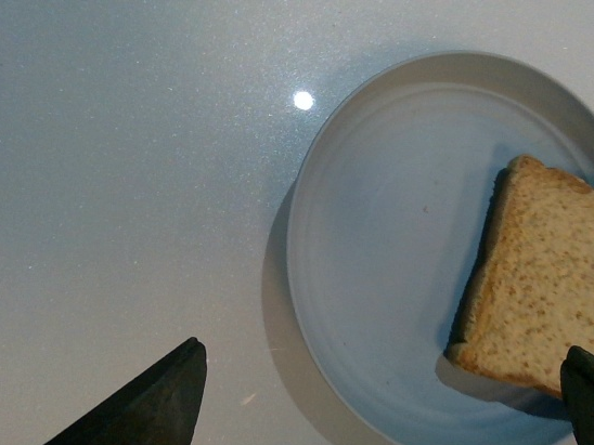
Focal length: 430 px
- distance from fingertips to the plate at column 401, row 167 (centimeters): 13.6
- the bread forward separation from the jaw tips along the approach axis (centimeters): 9.9
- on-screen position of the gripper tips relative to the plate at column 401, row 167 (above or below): below
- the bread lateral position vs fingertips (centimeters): 10.7 to the right
